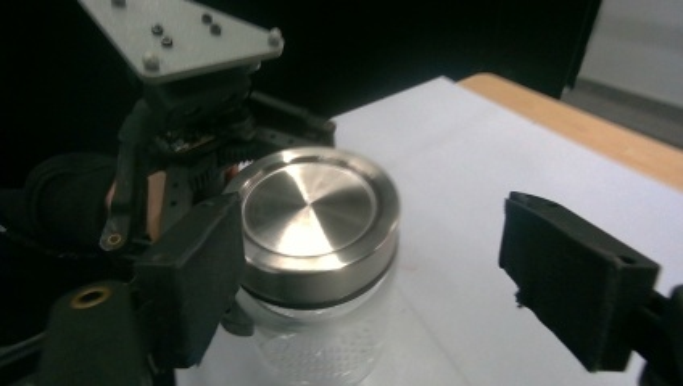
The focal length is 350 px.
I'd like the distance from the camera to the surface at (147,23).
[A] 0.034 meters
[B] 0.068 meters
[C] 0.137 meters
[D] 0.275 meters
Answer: C
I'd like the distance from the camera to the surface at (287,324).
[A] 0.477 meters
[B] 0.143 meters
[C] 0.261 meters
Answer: B
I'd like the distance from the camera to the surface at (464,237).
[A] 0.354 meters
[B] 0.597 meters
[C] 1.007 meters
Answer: A
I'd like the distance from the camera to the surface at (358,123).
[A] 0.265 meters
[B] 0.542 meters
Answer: B
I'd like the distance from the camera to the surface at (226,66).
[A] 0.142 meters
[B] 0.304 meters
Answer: A
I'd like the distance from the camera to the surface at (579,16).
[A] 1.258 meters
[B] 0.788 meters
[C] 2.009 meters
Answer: A
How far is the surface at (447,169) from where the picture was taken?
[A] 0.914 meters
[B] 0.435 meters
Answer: B
